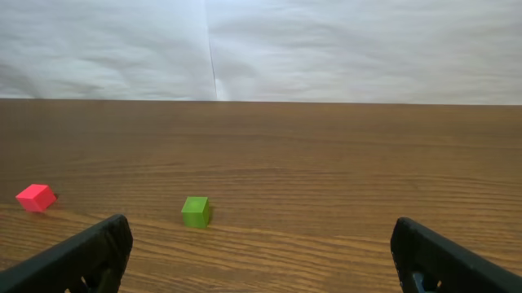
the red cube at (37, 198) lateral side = left
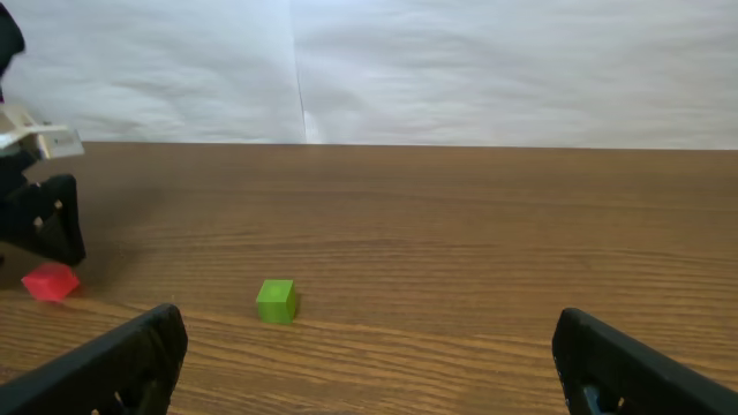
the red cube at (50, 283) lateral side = left
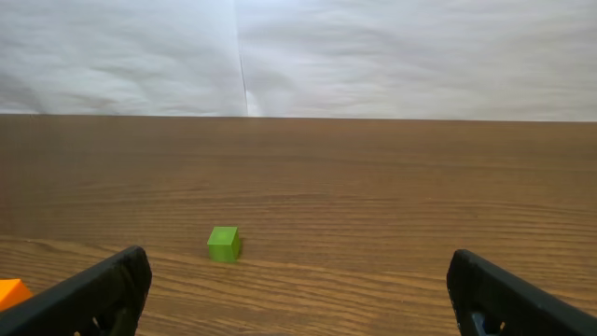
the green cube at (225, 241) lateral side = left
